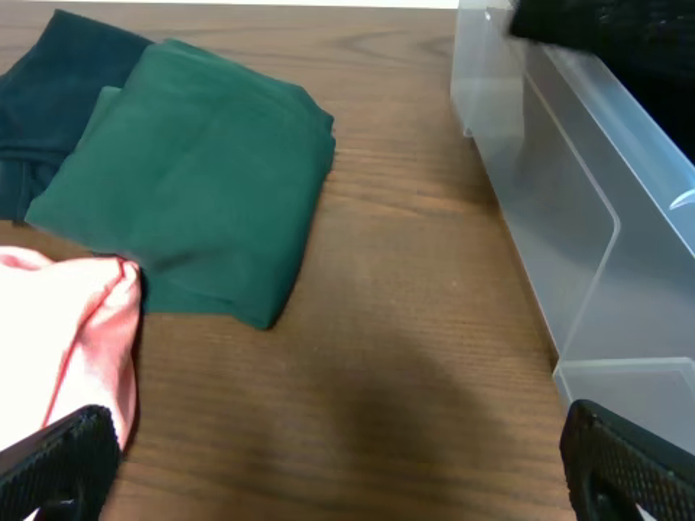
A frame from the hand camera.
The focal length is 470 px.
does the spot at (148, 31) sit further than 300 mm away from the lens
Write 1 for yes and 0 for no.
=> 1
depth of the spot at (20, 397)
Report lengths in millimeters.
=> approx. 176 mm
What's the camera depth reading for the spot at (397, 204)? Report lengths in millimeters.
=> approx. 320 mm
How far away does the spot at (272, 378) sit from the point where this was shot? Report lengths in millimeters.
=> approx. 235 mm
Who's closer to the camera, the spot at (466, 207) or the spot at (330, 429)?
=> the spot at (330, 429)
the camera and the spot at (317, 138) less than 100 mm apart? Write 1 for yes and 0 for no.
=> 0
